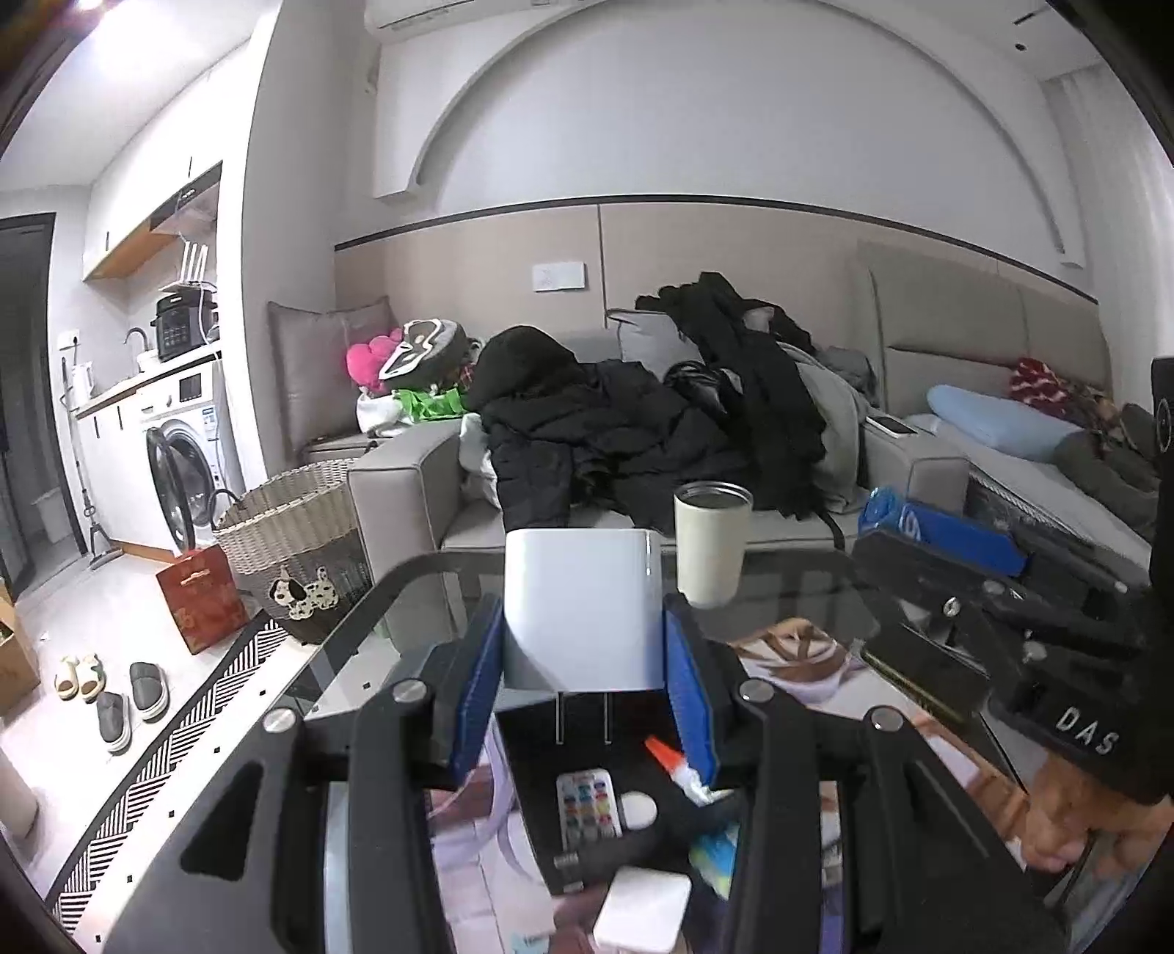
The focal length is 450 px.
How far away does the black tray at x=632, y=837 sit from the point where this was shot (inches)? About 7.4 in
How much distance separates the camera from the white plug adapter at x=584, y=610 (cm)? About 11.0 cm
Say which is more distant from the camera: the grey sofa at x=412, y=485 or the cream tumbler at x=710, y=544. The grey sofa
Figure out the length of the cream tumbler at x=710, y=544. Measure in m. About 0.145 m
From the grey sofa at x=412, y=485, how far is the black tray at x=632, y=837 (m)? About 0.772 m
